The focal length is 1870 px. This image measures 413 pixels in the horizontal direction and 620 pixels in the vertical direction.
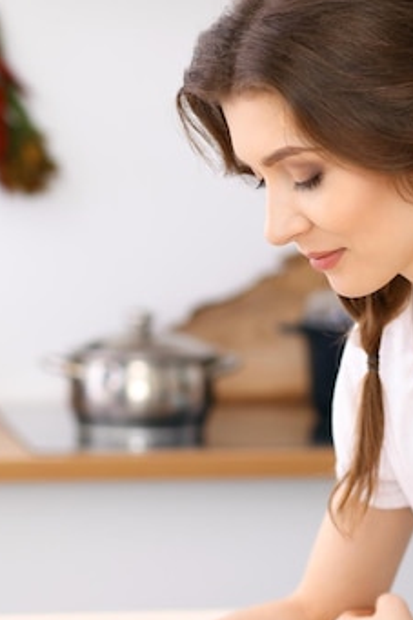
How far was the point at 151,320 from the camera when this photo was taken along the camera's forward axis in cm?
323

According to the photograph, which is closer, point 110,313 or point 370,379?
point 370,379

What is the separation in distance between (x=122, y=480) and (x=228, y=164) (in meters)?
1.37

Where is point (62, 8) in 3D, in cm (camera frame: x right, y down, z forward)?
(-26, -55, 344)

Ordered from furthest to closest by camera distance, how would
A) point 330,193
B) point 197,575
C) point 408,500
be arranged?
point 197,575 > point 408,500 > point 330,193

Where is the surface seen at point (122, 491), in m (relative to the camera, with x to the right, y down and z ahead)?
(-0.13, 0.28, 2.92)

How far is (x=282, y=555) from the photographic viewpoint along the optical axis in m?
2.99

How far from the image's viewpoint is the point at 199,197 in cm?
351

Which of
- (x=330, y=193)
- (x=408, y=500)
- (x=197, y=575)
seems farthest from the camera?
(x=197, y=575)

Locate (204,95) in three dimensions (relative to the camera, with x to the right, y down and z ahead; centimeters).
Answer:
(0, -17, 151)

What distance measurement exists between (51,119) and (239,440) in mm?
785

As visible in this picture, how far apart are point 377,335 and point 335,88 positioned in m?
0.35

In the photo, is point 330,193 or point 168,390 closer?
point 330,193

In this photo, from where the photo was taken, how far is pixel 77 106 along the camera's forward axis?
3.46 meters

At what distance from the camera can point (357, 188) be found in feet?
4.74

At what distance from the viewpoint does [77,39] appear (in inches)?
136

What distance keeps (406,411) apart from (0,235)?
6.13 feet

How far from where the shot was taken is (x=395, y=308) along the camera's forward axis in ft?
5.57

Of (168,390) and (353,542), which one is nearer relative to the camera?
(353,542)

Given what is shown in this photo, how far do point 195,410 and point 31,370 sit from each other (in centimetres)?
50

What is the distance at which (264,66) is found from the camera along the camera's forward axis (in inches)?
56.4

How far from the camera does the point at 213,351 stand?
316 centimetres

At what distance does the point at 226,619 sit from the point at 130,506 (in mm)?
1270
